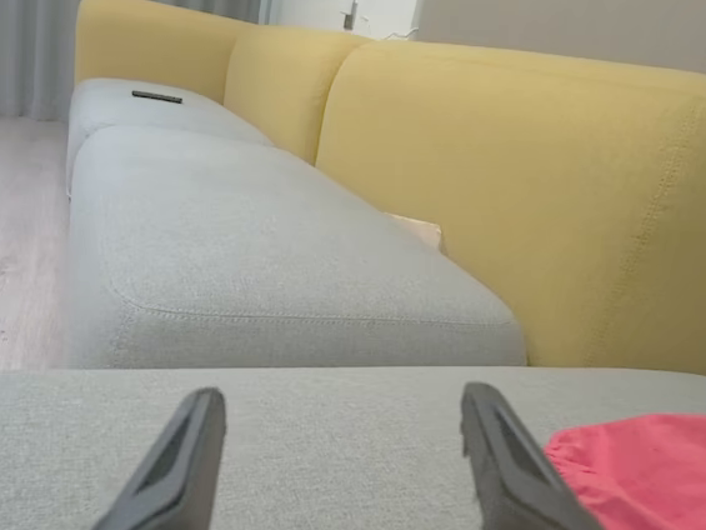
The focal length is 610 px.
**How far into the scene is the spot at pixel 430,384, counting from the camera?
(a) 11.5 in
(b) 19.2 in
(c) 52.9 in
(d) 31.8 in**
b

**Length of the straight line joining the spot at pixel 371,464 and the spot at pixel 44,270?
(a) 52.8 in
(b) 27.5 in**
a

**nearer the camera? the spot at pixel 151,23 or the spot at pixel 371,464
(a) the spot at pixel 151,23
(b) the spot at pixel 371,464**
b

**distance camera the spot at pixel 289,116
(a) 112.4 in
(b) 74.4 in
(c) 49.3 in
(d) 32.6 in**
b

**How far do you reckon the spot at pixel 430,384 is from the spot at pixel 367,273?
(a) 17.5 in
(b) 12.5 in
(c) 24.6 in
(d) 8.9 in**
b

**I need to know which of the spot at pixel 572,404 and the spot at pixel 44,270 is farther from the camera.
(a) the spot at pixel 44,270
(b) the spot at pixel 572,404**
a

